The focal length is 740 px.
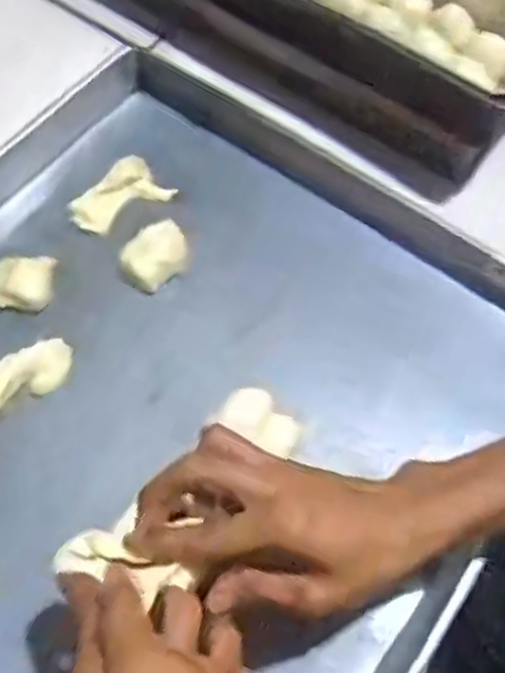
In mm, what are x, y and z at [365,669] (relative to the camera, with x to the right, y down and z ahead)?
(71, 205, 478)

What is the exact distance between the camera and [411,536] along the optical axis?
385 mm

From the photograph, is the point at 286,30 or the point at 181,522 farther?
the point at 286,30

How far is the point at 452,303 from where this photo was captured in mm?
591

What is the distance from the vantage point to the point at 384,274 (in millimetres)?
605

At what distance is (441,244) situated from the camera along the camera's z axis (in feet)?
1.843

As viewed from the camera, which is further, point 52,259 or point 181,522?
point 52,259

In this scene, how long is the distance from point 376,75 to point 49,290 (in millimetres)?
310

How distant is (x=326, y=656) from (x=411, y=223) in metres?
0.311

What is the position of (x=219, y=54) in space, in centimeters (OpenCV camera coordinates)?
(-3.1, -26.1, 66.4)

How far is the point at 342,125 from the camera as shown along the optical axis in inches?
24.95

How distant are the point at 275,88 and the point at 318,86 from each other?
4.7 centimetres

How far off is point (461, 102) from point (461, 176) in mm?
76

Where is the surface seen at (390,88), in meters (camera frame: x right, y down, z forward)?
(0.112, -0.203, 0.583)

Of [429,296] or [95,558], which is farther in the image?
[429,296]

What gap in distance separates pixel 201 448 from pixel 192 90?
13.90 inches

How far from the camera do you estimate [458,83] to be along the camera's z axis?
0.542 m

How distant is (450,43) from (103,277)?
1.122 ft

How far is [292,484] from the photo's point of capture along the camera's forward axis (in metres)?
0.387

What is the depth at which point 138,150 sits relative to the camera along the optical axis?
0.625 meters

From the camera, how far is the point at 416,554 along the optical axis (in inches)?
15.22
